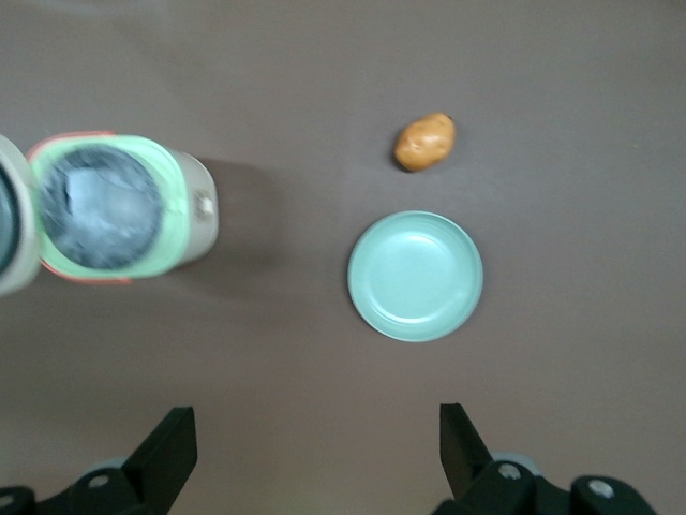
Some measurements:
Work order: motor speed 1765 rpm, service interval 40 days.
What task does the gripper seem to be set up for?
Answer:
It seems to be set up to pick up or move the items on the table.
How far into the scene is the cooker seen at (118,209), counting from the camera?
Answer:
Around 45.4 centimetres
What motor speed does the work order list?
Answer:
The work order lists a motor speed of 1765 rpm.
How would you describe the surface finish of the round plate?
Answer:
Smooth and glossy
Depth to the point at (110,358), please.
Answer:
Around 66.3 centimetres
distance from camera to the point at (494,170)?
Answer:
Around 62.3 centimetres
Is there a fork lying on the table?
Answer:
No, there isn't
